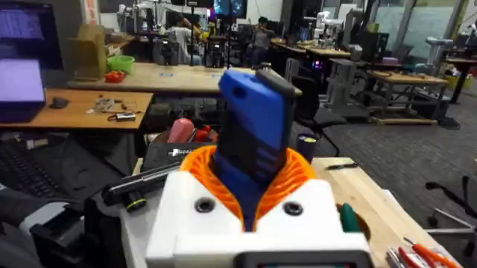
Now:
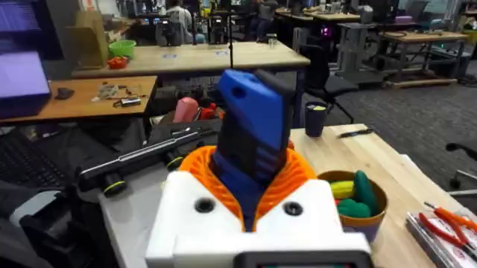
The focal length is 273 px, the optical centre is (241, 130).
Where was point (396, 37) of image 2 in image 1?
[382, 76]
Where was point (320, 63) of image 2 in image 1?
[310, 96]
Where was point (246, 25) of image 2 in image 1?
[242, 51]
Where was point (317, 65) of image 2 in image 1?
[308, 97]
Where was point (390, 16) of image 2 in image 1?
[378, 56]
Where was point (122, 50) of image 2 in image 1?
[120, 65]
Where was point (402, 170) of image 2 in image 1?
[385, 205]
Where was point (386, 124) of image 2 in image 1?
[370, 158]
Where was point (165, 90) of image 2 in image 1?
[158, 107]
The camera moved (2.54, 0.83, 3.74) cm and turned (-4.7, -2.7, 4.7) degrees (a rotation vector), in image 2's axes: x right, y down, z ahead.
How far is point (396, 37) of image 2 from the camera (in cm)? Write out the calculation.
Same point in image 1: (382, 76)
Lens distortion: small
With the camera's turn undone = (382, 76) rotated by (4.7, 2.7, -4.7) degrees = (396, 38)
Shift in y = 38 - 37 = 1 px, too small to triangulate
Estimated depth ~ 349.9 cm
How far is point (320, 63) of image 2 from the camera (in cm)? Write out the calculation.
Same point in image 1: (310, 96)
Lens distortion: small
With the camera's turn undone = (310, 96) rotated by (4.7, 2.7, -4.7) degrees = (321, 66)
Shift in y = 66 - 63 = 3 px, too small to triangulate
Estimated depth ~ 233.1 cm
